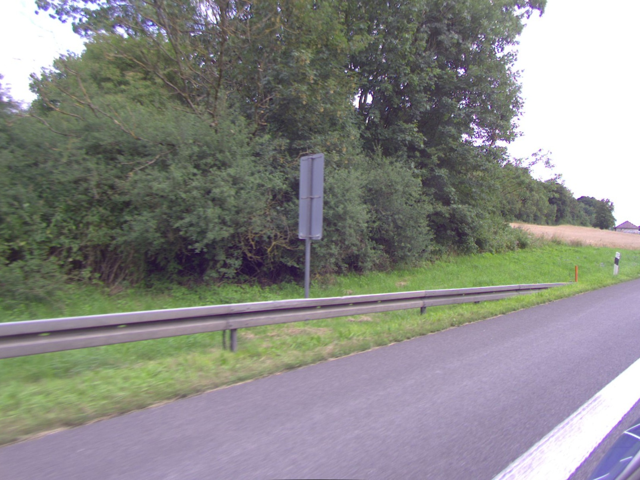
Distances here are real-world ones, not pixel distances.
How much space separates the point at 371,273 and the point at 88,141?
832 centimetres

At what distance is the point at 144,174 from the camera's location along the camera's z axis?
26.8 ft

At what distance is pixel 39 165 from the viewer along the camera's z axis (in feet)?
27.0

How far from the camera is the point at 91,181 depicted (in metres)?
8.26

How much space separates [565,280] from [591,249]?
12.9 metres

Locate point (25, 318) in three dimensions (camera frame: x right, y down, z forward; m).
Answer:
(-4.70, 1.20, 6.34)

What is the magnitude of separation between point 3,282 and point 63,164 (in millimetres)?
2710

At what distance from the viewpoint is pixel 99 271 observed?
28.8 ft

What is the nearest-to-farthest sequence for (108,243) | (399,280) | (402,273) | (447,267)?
(108,243) < (399,280) < (402,273) < (447,267)

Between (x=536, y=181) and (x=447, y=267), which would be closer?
(x=447, y=267)

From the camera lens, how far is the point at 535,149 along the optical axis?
27.5m

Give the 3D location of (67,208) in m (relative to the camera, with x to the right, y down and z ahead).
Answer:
(-5.27, -0.64, 8.24)

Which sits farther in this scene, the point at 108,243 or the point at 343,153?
the point at 343,153

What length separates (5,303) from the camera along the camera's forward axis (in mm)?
6632

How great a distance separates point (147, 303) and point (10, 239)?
118 inches

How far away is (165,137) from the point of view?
7870mm

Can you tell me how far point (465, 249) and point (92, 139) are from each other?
15.7 m

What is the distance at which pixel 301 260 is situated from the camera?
1082 cm

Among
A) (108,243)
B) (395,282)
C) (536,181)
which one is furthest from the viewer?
(536,181)

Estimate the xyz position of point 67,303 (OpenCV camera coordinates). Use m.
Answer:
(-4.49, 1.09, 7.07)

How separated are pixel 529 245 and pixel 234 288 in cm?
1907

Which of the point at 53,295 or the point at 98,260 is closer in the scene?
the point at 53,295

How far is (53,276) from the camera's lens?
801 centimetres
